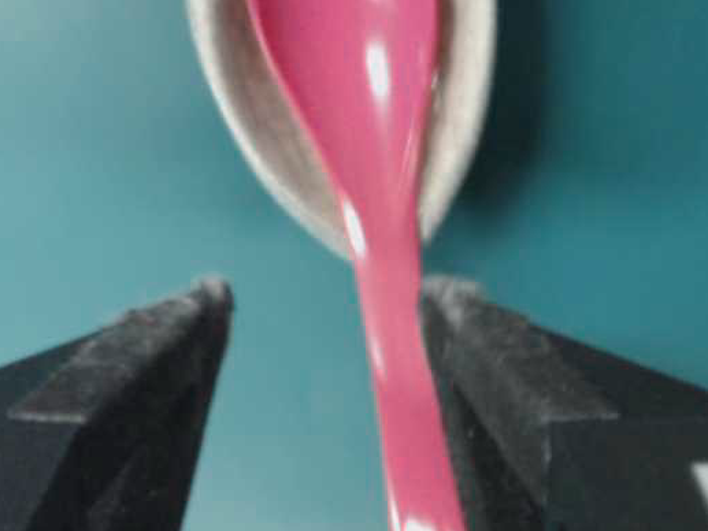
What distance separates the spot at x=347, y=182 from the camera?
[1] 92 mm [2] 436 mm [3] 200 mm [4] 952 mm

3

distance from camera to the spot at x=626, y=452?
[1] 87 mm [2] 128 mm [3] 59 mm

1

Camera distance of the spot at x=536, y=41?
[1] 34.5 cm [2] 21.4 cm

2

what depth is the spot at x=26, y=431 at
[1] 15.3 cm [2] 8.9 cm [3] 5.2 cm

2

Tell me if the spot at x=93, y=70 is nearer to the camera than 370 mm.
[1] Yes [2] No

1

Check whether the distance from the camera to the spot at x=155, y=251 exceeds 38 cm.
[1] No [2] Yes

1

